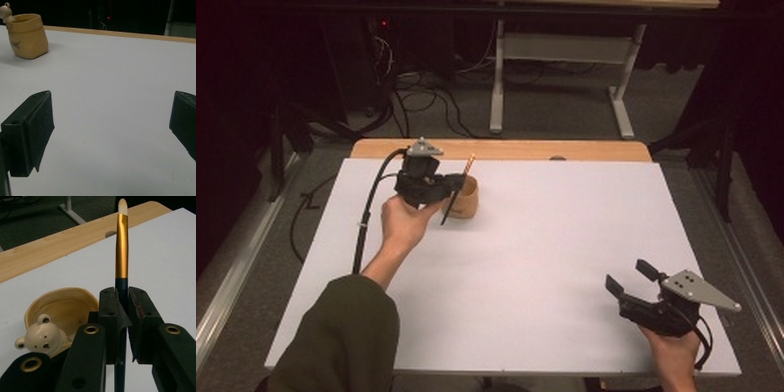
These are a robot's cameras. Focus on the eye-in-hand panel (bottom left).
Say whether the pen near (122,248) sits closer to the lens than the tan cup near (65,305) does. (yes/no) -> yes
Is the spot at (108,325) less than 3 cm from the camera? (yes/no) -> no
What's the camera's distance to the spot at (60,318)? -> about 22.6 cm
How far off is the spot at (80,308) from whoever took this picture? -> about 22.0 cm
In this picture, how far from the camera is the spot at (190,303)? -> about 29.7 cm
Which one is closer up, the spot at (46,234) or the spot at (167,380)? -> the spot at (167,380)
